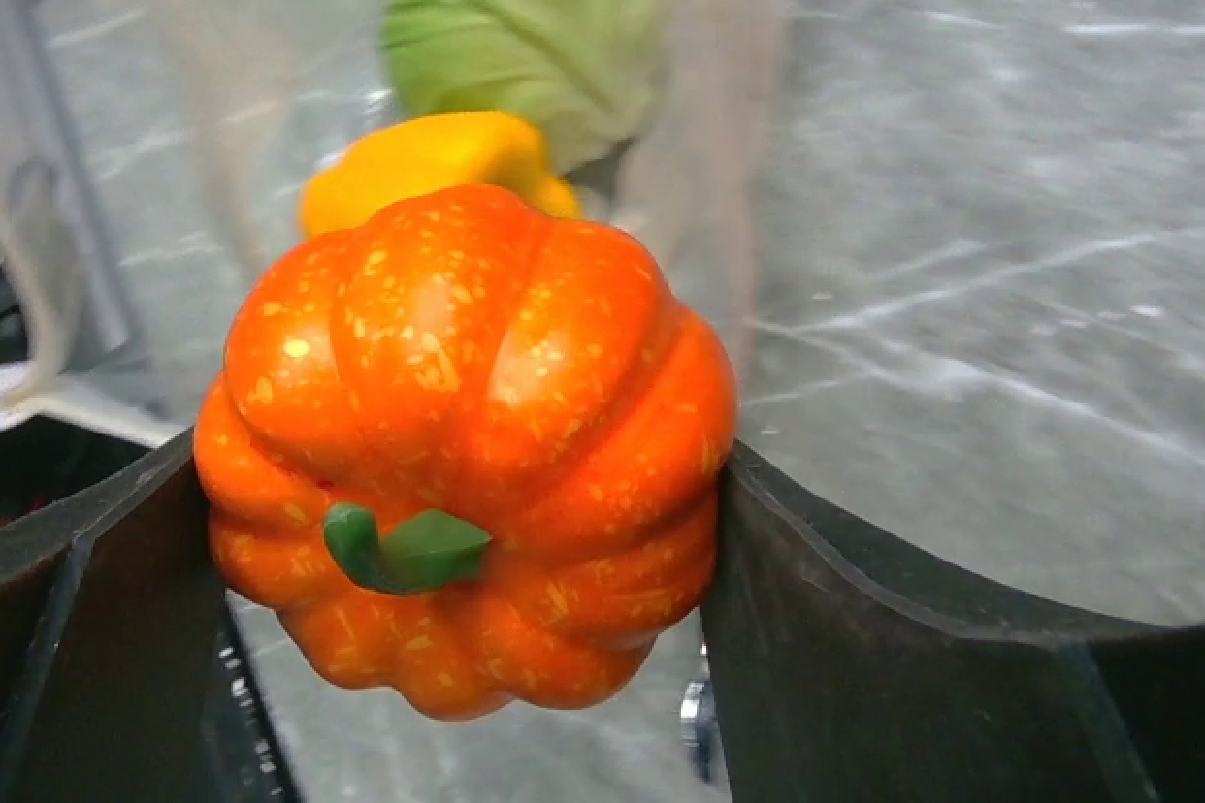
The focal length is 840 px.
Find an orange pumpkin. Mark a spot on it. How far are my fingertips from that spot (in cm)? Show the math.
Where the fingertips would meet: at (467, 440), depth ≈ 14.9 cm
Orange pumpkin: at (464, 433), depth ≈ 10.0 cm
Forward = object depth − fingertip depth = 10.0 − 14.9 = -4.9 cm
Right of the fingertips ≈ 0.1 cm
Down from the fingertips ≈ -0.7 cm
Distance = √(forward² + right² + down²) = √((-4.9)² + 0.1² + (-0.7)²) = 5.0 cm
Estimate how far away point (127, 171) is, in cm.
39.7
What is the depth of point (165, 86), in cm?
40.4
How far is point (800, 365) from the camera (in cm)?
28.6
